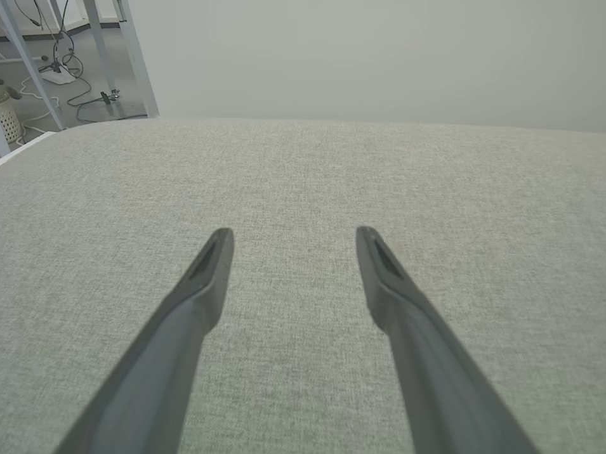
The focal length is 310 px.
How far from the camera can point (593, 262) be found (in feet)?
0.638

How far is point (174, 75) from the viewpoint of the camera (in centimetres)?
56.3

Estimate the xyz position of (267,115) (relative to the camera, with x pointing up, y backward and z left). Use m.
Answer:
(0.222, -0.601, 0.070)

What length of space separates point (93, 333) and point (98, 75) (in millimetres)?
1930

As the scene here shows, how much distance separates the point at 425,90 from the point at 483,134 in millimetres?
247

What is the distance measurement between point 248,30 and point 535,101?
19.83 inches

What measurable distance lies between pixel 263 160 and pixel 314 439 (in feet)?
0.696

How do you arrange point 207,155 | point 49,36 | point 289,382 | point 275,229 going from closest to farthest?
point 289,382, point 275,229, point 207,155, point 49,36

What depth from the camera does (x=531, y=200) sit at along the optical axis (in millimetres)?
239

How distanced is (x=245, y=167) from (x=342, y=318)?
16.0 cm

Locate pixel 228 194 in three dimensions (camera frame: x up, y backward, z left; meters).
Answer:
(0.025, -0.236, 0.057)

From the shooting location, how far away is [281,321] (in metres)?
0.162

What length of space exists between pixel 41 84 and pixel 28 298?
124.9cm

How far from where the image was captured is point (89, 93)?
4.531 ft

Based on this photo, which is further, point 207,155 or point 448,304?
point 207,155

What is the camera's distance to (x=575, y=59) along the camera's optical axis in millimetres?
486

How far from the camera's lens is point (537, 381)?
0.146 metres

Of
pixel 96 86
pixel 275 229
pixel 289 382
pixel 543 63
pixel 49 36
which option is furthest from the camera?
pixel 49 36

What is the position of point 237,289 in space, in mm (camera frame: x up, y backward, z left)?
(-36, -175, 37)

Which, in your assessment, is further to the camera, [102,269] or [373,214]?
[373,214]

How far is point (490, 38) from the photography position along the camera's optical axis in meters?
0.479

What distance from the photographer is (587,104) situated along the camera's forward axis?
1.752 ft

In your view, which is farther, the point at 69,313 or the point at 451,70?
the point at 451,70
